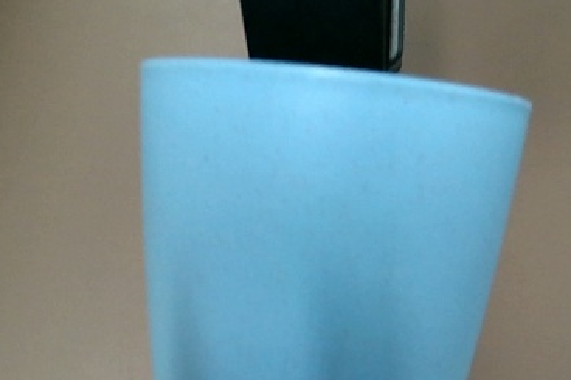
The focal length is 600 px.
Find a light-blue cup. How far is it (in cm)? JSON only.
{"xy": [329, 203], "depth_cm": 13.2}
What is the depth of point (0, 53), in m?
0.551
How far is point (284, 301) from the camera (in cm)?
14.2
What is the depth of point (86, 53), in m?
0.562
